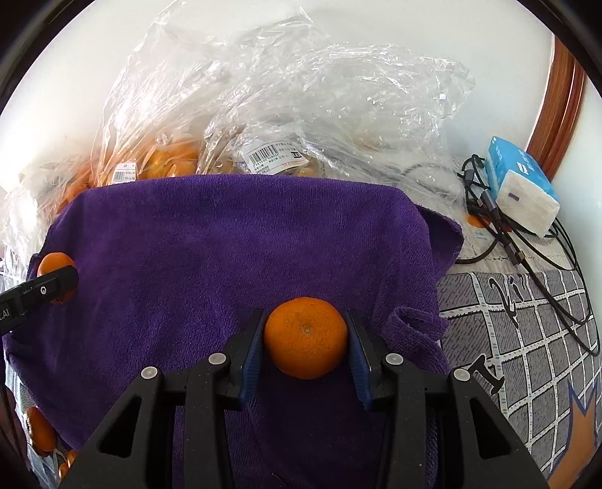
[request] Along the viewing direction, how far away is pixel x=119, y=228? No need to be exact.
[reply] 17cm
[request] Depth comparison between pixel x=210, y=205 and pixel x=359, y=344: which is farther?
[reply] Pixel x=210, y=205
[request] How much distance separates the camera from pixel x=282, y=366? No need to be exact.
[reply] 10cm
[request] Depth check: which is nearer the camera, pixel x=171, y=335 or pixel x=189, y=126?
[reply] Pixel x=171, y=335
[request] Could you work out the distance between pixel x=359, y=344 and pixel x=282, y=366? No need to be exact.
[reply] 4cm
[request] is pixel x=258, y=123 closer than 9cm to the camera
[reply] No
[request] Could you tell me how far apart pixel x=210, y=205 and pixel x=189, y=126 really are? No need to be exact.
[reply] 13cm
